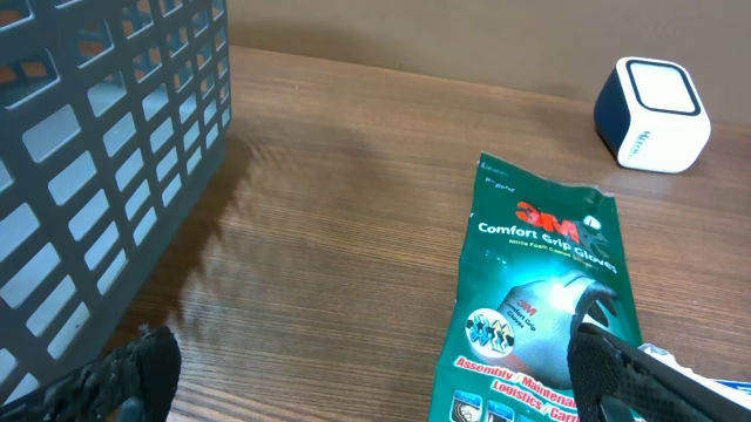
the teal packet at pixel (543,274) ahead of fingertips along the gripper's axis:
15.8cm.
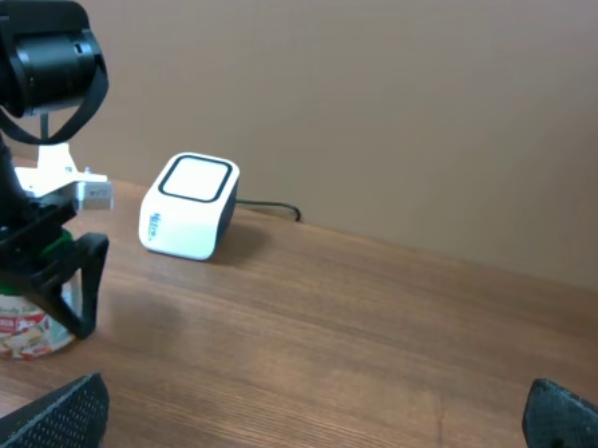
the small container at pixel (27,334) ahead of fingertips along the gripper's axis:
18.0cm.
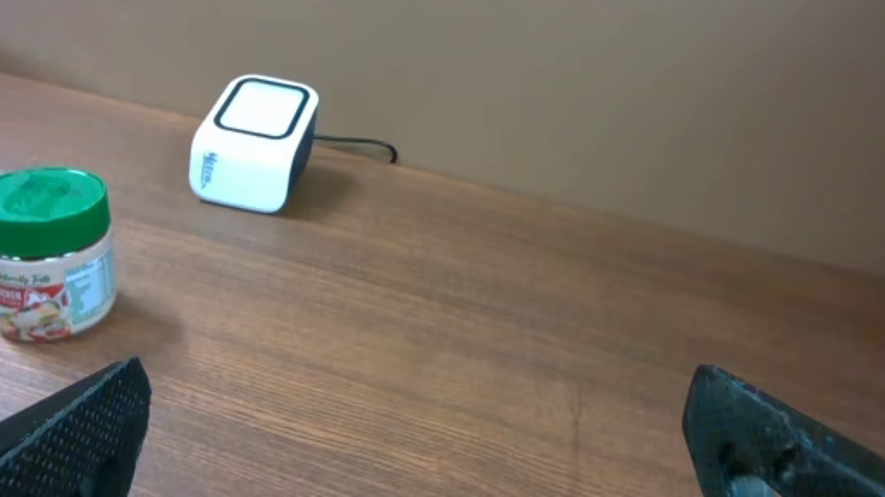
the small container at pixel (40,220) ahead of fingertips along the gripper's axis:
18.5cm.
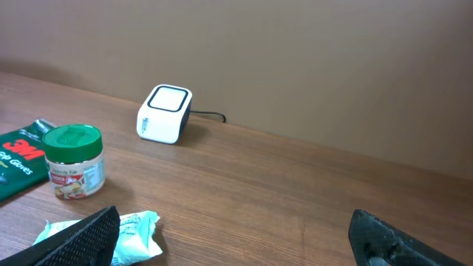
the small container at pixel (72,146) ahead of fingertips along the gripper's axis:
18.5cm.
